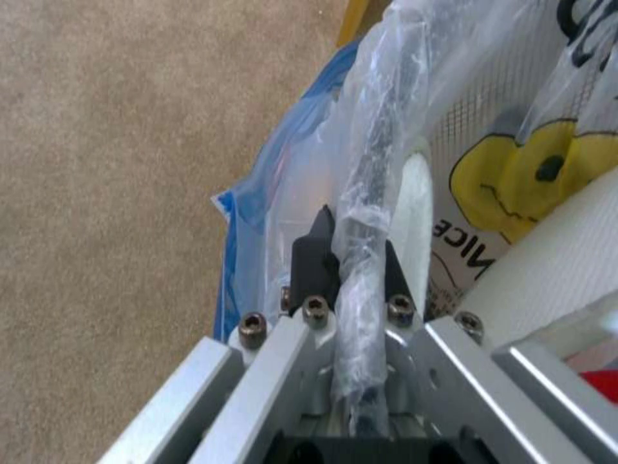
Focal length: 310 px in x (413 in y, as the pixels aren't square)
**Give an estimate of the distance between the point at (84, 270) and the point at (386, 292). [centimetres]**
about 40.0 cm

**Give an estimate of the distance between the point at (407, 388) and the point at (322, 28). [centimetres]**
about 60.9 cm

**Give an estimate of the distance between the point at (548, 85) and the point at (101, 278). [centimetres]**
about 44.0 cm

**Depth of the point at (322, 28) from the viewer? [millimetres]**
about 605 mm

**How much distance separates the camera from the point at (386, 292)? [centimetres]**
about 10.7 cm

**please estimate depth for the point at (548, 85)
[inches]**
about 6.0 in

